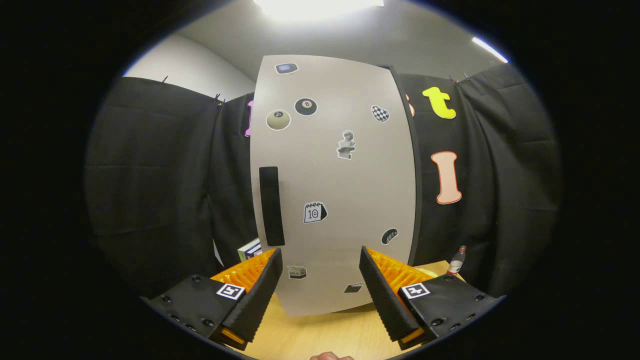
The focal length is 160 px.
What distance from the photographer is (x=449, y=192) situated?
62.7 cm

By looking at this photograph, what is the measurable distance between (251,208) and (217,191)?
247mm

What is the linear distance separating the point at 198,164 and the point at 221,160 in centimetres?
15.5

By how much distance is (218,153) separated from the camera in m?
0.806

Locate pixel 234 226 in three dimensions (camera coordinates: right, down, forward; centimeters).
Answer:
(-50.6, 25.7, 80.3)

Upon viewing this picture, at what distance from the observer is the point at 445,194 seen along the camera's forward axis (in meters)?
0.634

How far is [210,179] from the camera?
795 mm

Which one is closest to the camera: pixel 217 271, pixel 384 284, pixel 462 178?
pixel 384 284

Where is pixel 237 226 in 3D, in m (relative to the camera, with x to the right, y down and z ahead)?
(-0.484, 0.258, 0.801)

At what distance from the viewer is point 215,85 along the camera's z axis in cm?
98.8

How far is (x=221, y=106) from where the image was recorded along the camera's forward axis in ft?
2.798

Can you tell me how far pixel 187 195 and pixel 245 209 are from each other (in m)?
0.359

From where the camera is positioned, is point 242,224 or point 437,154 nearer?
point 437,154

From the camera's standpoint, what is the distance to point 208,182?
79.4 cm

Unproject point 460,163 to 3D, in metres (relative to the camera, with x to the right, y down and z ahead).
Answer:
(0.676, -0.133, 0.601)

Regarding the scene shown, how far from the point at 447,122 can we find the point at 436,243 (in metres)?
0.719

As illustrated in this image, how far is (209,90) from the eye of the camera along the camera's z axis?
3.043ft

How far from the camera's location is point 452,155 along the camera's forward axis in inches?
24.18

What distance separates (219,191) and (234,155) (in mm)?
250

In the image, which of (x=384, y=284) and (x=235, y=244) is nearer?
(x=384, y=284)

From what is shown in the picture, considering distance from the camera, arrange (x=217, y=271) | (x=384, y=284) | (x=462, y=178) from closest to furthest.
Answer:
(x=384, y=284) < (x=462, y=178) < (x=217, y=271)

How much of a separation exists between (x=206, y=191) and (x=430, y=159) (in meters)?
1.219

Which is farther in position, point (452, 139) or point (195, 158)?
point (195, 158)
